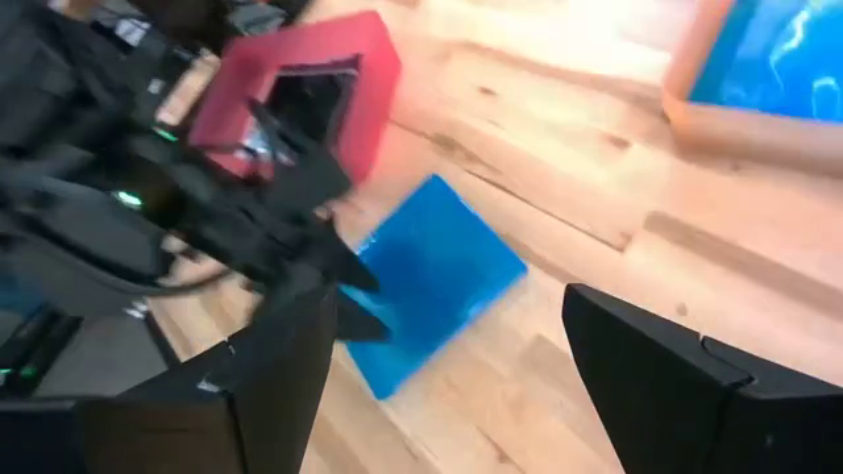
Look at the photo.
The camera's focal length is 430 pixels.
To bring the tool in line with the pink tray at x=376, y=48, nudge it left.
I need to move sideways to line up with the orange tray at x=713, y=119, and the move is 0.189 m to the right.
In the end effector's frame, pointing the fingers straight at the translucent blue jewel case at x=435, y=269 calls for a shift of 0.004 m to the right and 0.114 m down.
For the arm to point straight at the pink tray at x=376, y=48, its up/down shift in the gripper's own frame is 0.081 m up.
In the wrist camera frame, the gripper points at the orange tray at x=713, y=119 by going up.
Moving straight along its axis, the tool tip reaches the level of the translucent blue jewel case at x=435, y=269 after 0.265 m.
